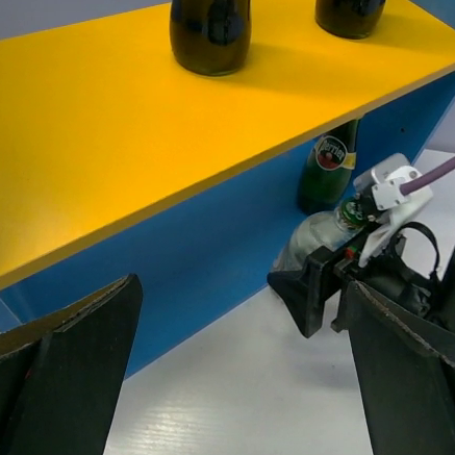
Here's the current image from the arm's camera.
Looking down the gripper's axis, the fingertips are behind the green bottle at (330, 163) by 32.7 centimeters.
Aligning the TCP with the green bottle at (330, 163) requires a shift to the right.
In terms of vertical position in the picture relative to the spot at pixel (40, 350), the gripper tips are further up.
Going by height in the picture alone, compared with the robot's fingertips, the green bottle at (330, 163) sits higher.
